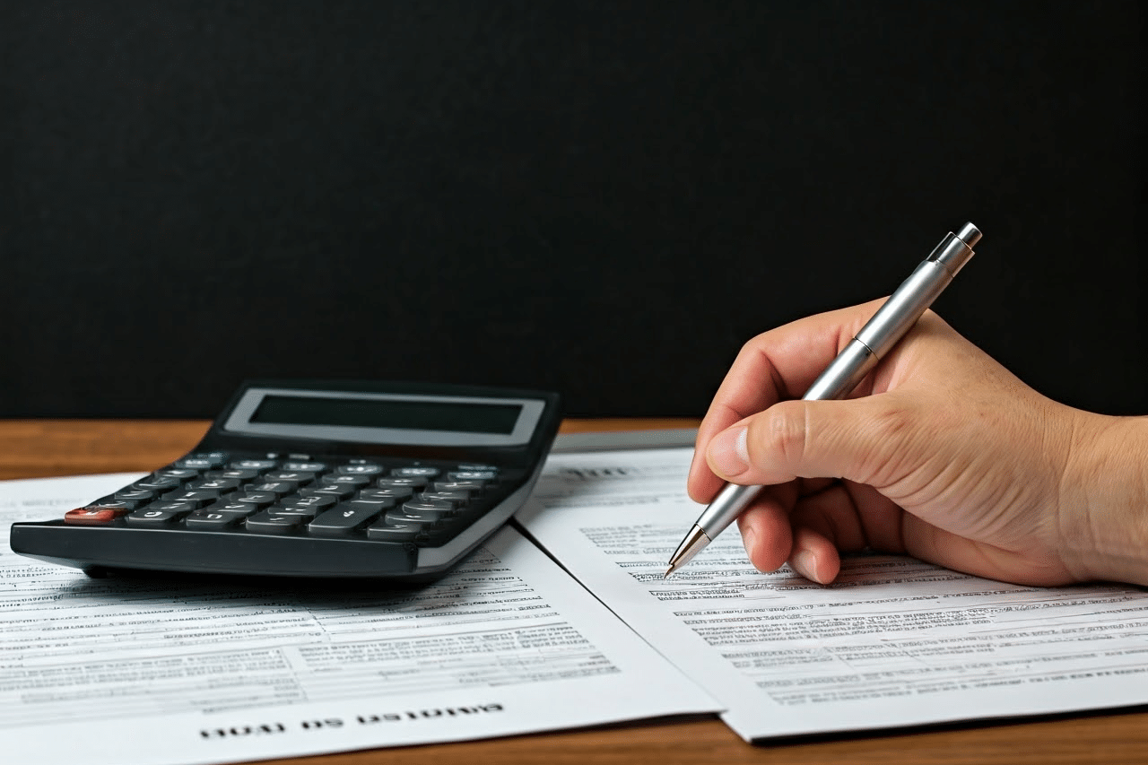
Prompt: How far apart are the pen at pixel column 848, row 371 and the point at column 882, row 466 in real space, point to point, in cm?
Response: ~3.8 cm

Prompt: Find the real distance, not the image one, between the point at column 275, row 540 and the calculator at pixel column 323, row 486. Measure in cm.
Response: ~6.4 cm

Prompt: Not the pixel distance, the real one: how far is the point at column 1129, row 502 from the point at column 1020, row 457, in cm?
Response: ~3.3 cm

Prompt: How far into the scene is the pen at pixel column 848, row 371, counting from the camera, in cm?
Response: ~48.7 cm

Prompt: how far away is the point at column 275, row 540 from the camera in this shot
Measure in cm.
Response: ~44.1 cm

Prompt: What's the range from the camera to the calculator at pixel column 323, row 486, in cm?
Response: ~50.4 cm

